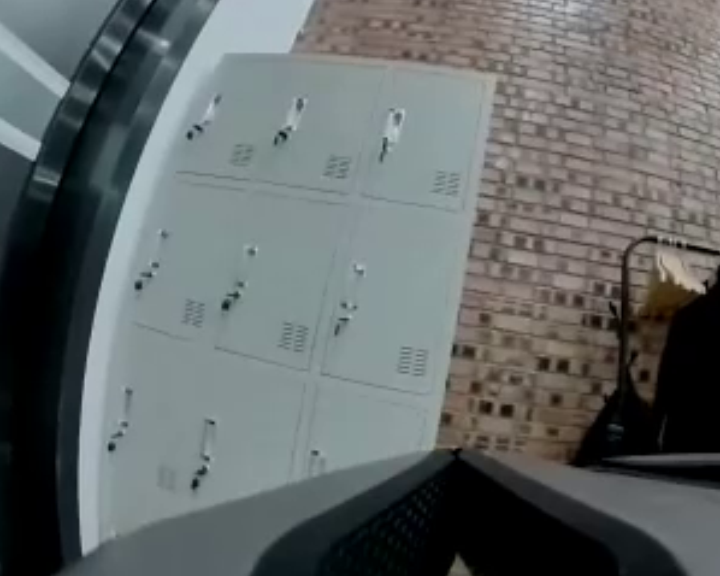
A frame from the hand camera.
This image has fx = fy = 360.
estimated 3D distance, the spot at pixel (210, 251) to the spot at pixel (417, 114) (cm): 66.1
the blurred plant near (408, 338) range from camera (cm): not visible
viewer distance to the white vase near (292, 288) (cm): white vase not visible
